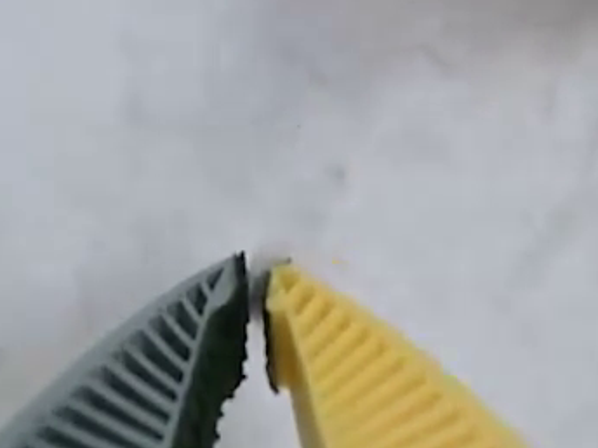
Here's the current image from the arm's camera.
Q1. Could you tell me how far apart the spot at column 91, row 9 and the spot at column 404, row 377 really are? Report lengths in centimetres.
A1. 16.2 cm

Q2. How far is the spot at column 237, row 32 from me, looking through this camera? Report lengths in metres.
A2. 0.210 m

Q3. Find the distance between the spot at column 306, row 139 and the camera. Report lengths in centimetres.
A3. 19.4 cm

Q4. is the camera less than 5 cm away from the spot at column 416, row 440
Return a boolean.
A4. false

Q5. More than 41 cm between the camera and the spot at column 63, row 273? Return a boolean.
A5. false

